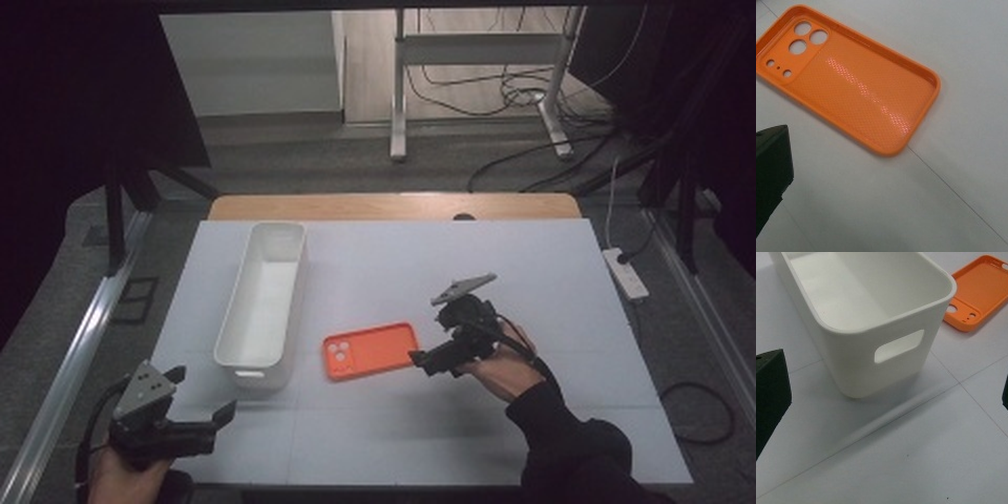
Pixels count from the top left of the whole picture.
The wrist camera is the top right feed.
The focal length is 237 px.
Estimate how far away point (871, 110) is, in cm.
18.2
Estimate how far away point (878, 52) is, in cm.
19.8
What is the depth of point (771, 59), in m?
0.21
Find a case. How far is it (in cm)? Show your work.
Location: (845, 77)
Edges: (817, 113), (867, 37)
Size in pixels = sqrt((867 - 817)**2 + (113 - 37)**2) = 91 px
True size ~ 7.6 cm
Depth = focal length * true size / size in pixels = 237 * 7.6 / 91 = 19.8 cm
